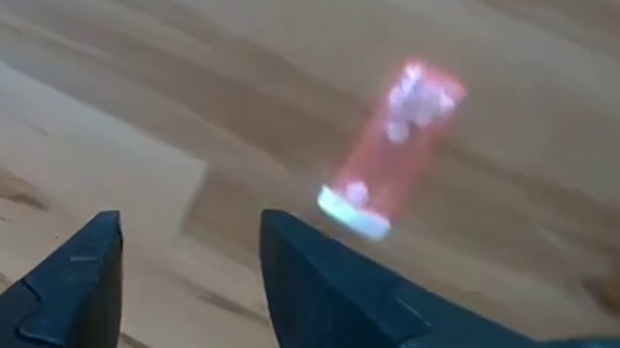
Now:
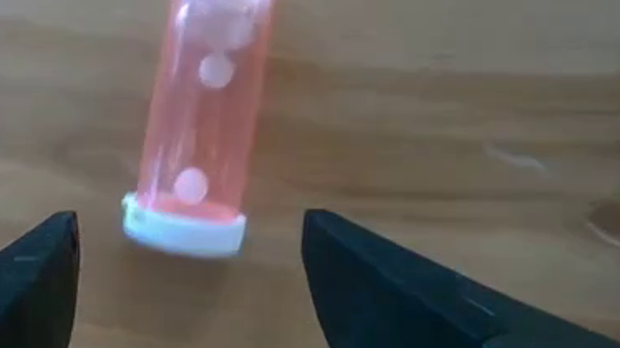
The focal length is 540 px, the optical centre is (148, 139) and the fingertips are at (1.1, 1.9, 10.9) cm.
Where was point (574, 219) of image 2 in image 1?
[570, 279]
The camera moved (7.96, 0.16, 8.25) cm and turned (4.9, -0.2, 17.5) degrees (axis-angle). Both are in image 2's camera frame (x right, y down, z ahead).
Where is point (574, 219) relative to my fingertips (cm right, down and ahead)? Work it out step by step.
Same point in image 1: (570, 279)
Lens distortion: small, but the shift is too small to rely on once the turn is undone
Estimated depth: about 12.2 cm
Right of the camera = (x - centre x) * depth / focal length = (574 - 148) * 12.2 / 540 = 9.6 cm
Down from the camera = (y - centre y) * depth / focal length = (219 - 139) * 12.2 / 540 = 1.8 cm
From the fingertips = (right, down, depth) - fingertips = (9.6, 1.8, 12.2) - (1.1, 1.9, 10.9) = (8.5, -0.1, 1.3) cm
Between the fingers? no
